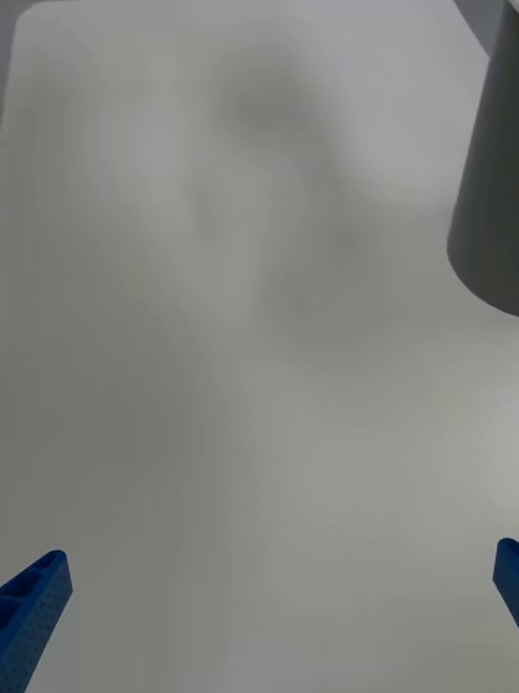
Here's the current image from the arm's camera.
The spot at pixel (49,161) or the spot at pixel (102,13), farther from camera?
the spot at pixel (102,13)

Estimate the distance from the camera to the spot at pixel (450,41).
79.0 cm

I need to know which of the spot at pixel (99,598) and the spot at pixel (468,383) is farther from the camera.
the spot at pixel (468,383)

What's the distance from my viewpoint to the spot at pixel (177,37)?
78.2 cm

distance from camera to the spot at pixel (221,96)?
70.4 cm

